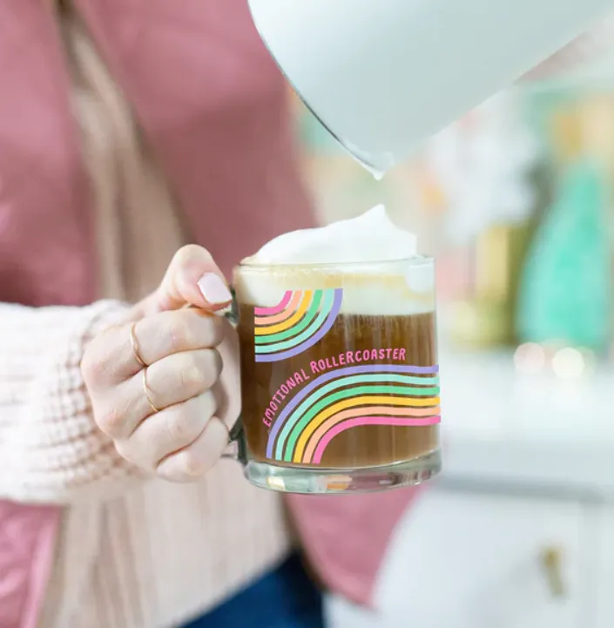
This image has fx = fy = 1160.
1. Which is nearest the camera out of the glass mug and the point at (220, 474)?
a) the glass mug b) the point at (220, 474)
a
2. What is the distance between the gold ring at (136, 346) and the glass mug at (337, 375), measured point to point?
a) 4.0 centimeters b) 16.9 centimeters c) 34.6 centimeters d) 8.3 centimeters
d
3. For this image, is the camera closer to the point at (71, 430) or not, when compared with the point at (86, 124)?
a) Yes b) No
a
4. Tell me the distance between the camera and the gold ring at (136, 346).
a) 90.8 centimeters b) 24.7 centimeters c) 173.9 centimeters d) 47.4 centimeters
d
